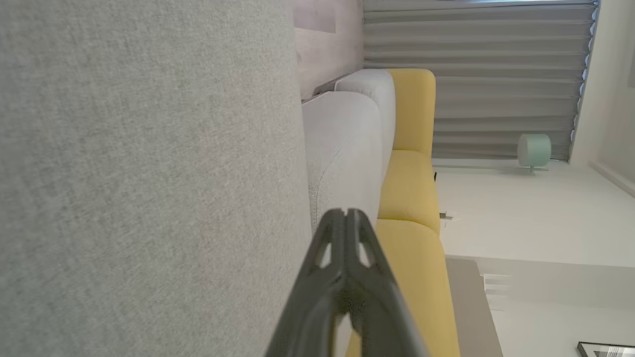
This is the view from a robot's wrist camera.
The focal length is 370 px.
- Tell me the distance from the camera to the surface at (280, 165). [feet]
- about 1.0ft
- Check whether the distance from the camera to the surface at (521, 321) is below 4ft.
- no
- Which of the surface at (594, 99) and the surface at (630, 213) is at the greater distance from the camera?
- the surface at (594, 99)
- What's the range from the camera to the surface at (539, 78) (feet)?
- about 10.5ft
- Find the distance between the surface at (603, 288) and the camera. [feet]
- about 5.9ft
- Along the viewing direction, how far away is the surface at (274, 202) (feet)?
- about 1.0ft
